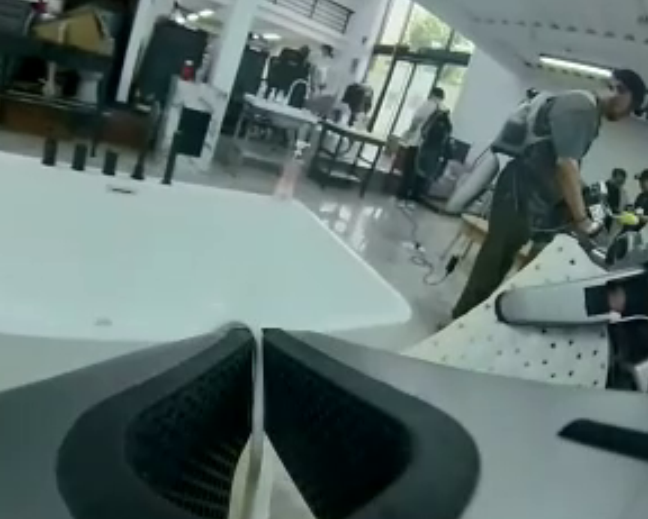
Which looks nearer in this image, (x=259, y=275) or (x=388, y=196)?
(x=259, y=275)

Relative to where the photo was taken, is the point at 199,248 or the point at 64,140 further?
the point at 64,140

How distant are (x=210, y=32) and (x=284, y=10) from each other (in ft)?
3.83

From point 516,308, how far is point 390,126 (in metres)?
5.06

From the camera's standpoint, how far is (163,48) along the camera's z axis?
8.795 ft

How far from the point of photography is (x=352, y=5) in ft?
12.26

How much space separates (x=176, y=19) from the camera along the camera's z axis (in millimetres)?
2751

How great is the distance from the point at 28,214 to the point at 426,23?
5.41m

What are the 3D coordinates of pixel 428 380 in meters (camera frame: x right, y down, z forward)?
(0.024, 0.028, 0.081)

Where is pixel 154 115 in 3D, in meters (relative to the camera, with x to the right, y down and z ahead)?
(-1.657, -1.364, 2.839)

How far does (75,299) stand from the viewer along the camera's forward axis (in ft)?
1.80

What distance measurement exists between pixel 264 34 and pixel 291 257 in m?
3.74

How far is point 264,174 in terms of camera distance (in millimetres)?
3551

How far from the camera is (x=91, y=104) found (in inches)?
94.43

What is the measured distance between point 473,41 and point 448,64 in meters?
0.51

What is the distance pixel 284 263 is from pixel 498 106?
585.0 cm

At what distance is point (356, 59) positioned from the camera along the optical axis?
415.6 centimetres

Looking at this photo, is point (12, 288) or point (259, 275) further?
point (259, 275)

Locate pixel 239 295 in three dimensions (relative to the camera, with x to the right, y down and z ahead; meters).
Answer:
(-0.194, 0.089, 0.798)

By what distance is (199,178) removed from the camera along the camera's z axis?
2.81m

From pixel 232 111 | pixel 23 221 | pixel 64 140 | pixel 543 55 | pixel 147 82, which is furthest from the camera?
pixel 543 55

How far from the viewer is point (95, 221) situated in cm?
77.2

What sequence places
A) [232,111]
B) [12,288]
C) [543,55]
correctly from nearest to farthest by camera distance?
[12,288], [232,111], [543,55]
